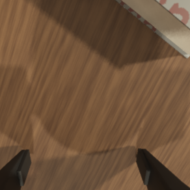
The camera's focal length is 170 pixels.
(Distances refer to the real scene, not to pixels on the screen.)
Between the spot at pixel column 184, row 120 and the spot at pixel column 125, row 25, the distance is 7 centimeters.
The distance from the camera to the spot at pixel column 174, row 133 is 13 centimeters.
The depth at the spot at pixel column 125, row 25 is 11 centimeters.
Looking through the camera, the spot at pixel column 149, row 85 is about 12 centimeters away.
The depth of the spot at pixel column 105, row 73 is 11 centimeters.
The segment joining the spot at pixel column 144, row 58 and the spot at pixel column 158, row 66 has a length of 1 centimeter.
